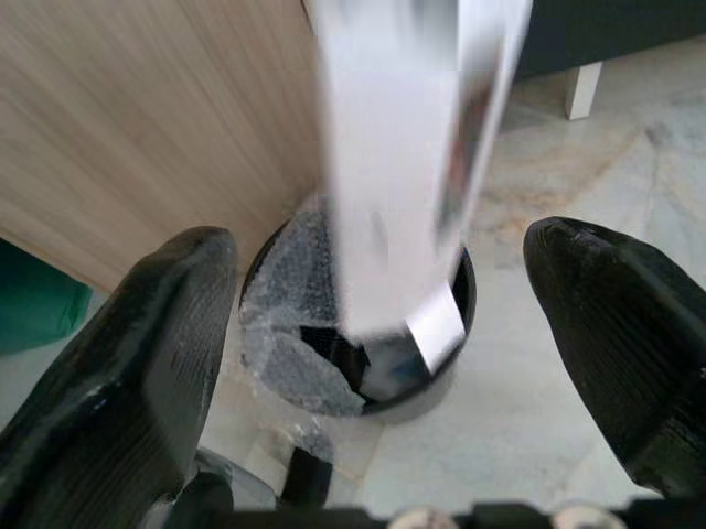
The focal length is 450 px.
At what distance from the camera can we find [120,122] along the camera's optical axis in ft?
1.626

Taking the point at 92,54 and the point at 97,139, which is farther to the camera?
the point at 97,139

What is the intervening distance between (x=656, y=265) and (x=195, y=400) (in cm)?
7.5

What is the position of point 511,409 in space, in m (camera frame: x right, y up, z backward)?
(0.250, -0.230, -0.671)

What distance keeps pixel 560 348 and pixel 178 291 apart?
0.075m

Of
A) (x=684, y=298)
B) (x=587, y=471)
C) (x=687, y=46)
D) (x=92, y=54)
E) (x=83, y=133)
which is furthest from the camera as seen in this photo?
(x=687, y=46)

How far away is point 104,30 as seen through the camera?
40.7cm

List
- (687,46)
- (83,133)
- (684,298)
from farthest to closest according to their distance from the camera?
(687,46)
(83,133)
(684,298)

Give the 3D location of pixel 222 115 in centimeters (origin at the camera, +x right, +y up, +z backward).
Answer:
(-13.9, 16.0, -50.4)

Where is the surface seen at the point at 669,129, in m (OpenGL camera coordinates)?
(0.605, 0.238, -0.829)

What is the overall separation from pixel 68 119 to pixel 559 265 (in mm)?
543

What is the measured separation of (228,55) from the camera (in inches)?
17.53

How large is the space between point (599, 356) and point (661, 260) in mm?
19

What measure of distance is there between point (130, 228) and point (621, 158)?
2.824 feet

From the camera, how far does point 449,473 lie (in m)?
0.652

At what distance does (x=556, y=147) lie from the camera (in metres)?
0.876

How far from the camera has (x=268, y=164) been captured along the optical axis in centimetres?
57.7

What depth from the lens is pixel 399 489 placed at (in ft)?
2.161

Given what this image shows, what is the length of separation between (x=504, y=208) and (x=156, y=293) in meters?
0.851

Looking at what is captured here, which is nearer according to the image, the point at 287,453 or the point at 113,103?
the point at 113,103

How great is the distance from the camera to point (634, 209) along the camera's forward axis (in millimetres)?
779

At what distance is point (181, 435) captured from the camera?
2.71 inches
